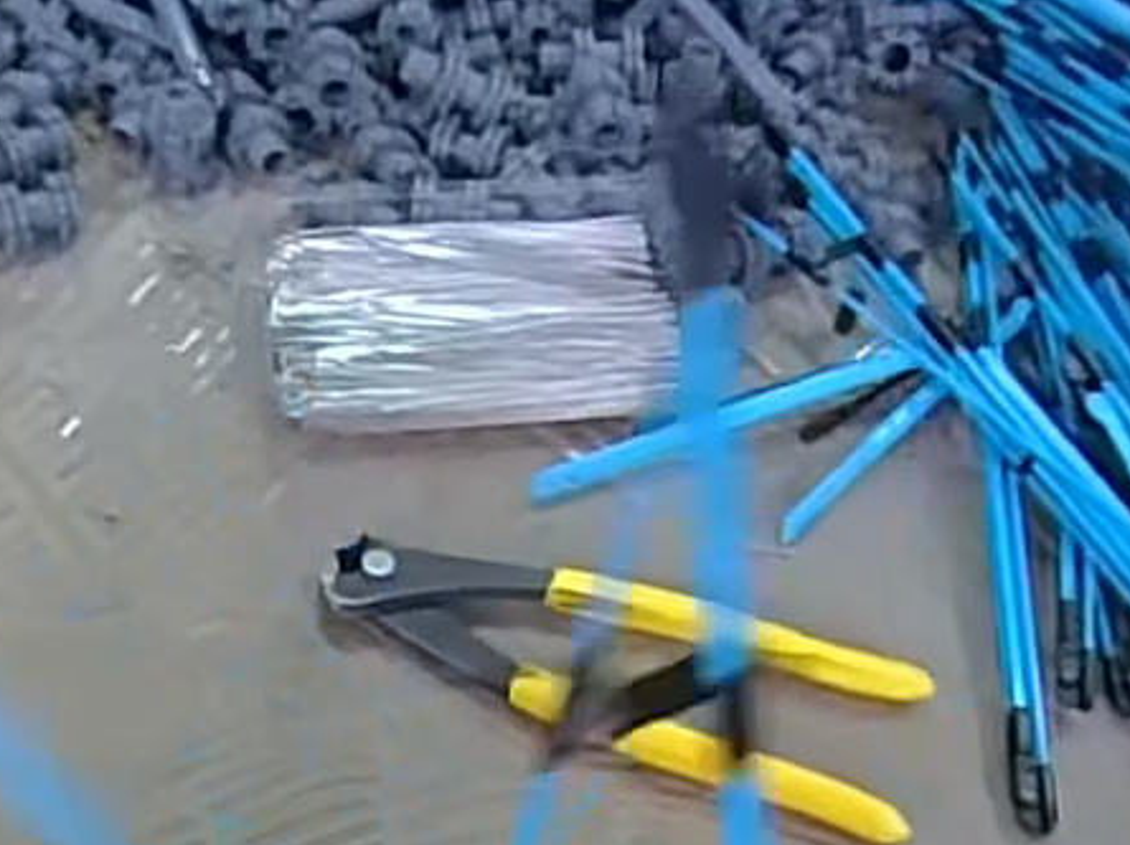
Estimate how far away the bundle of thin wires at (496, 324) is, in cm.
51.4
